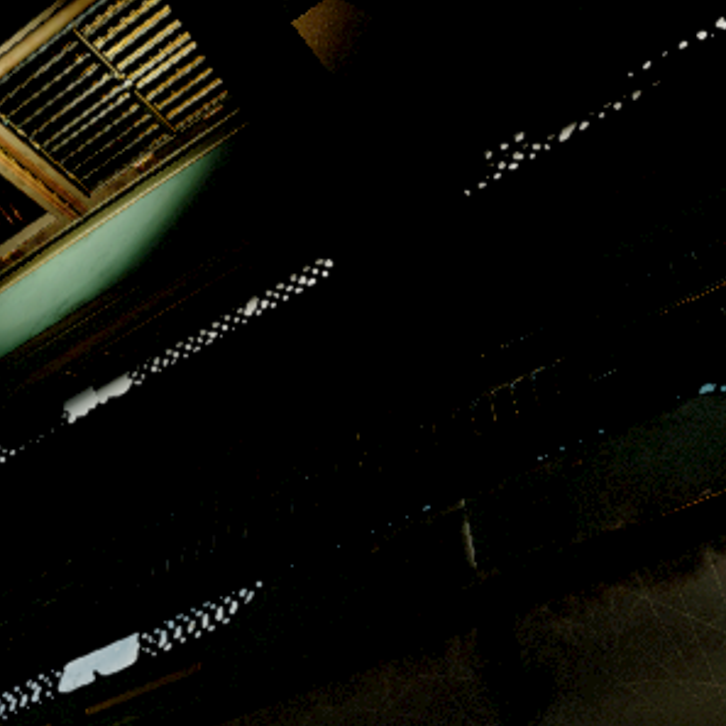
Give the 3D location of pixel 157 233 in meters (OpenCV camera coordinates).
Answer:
(-1.00, -0.63, 4.05)

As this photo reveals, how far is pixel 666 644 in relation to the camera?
1.95 metres

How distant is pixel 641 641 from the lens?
1991mm

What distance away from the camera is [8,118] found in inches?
169

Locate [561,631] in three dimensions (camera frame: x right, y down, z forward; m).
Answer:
(0.57, 0.77, 2.14)

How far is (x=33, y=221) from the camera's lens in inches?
191

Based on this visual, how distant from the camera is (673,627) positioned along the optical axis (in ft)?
6.45

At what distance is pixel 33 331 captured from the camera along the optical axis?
4257mm

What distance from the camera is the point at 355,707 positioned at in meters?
2.39

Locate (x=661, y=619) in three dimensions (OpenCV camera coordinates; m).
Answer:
(0.80, 0.69, 1.99)

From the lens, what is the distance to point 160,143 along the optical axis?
4.40 metres

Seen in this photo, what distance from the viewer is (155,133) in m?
4.47
